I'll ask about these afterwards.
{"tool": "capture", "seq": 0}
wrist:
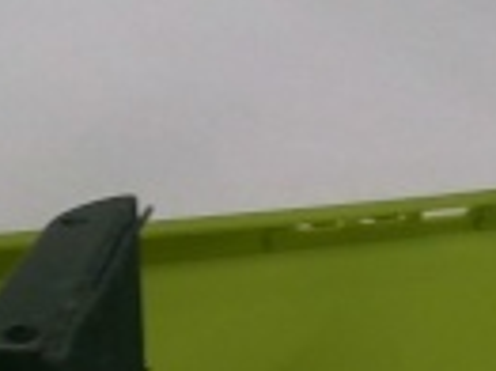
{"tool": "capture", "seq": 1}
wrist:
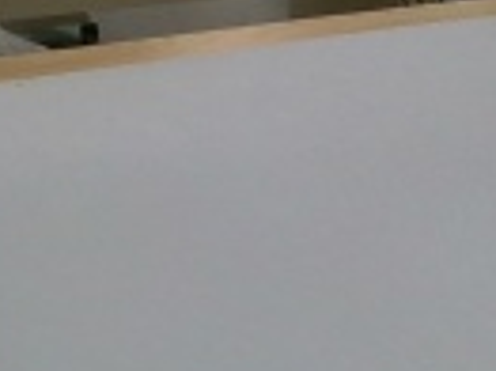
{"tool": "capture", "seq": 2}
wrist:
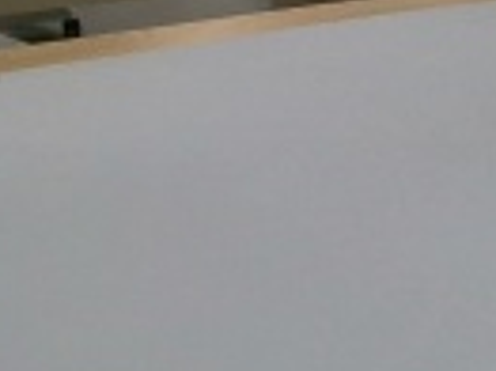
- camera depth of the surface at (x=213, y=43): 49.1 cm
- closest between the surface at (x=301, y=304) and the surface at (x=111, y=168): The surface at (x=301, y=304)
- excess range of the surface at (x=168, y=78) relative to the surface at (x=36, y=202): 11.8 cm
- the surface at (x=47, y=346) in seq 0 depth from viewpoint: 7.1 cm
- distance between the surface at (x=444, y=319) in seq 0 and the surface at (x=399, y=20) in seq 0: 10.2 cm
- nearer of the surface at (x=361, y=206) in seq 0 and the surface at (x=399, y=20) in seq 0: The surface at (x=361, y=206) in seq 0
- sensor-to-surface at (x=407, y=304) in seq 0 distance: 16.7 cm
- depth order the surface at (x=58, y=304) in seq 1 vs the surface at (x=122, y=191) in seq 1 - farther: The surface at (x=122, y=191) in seq 1
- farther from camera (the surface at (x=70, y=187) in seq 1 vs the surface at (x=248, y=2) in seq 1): The surface at (x=248, y=2) in seq 1
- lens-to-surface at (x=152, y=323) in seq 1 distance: 26.3 cm
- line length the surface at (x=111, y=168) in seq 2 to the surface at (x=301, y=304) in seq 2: 12.1 cm
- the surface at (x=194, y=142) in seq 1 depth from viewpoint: 38.1 cm
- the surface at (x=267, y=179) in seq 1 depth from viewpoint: 35.0 cm
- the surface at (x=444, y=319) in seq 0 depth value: 16.5 cm
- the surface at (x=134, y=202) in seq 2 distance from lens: 32.6 cm
